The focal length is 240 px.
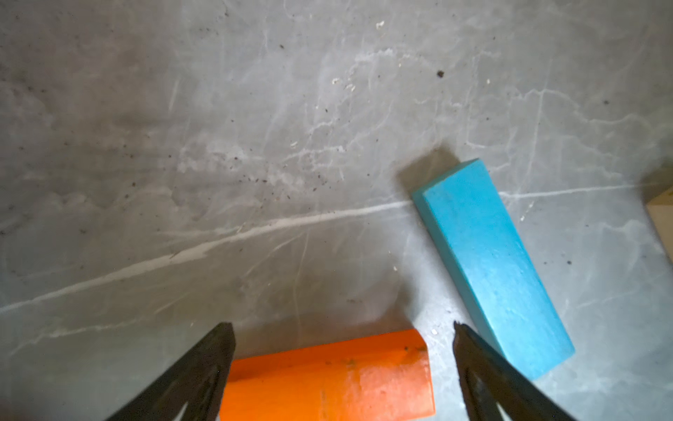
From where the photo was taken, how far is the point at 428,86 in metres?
0.11

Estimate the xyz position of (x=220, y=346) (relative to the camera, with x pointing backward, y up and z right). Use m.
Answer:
(-0.089, -0.051, -0.044)

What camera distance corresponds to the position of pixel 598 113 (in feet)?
0.37

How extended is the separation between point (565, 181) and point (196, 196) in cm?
17.4

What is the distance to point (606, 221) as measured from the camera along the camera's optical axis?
115 mm

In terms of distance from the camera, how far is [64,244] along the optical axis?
10.3 cm

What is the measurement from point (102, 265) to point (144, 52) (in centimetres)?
9.0

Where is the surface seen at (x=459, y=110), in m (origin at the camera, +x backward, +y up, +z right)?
(-0.110, 0.041, 0.057)

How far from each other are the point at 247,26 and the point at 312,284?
0.11 metres

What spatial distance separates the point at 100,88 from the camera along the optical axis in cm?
10.3

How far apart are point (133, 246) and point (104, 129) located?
0.05 m

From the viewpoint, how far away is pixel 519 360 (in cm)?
10.1

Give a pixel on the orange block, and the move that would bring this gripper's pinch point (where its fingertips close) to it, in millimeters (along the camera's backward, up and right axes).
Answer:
[327,375], offset (-2, -16, -5)

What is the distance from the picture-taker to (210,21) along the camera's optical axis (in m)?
0.10

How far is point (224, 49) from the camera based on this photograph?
10.5 cm
